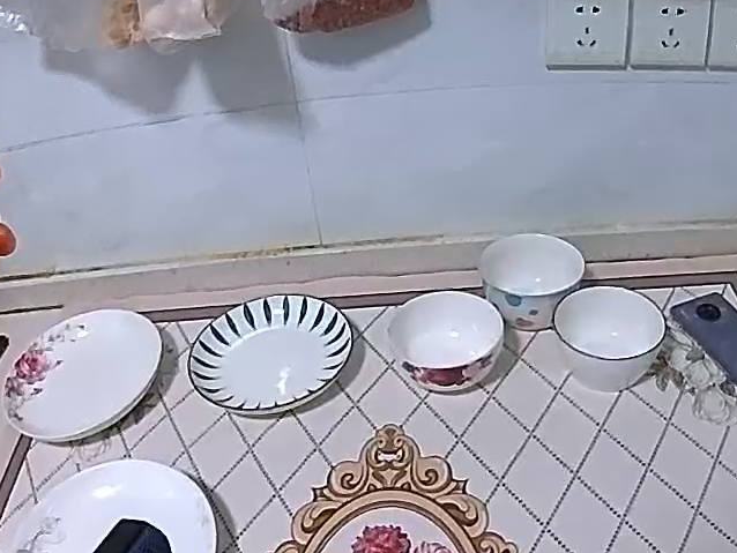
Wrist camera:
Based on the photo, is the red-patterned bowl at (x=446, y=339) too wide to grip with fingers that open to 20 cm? Nope.
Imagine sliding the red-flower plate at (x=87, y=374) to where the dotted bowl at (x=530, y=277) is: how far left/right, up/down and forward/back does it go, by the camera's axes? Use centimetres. 52.4 to the right; 11.3 up; 3.9 forward
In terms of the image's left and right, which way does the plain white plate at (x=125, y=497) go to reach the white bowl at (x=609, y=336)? right
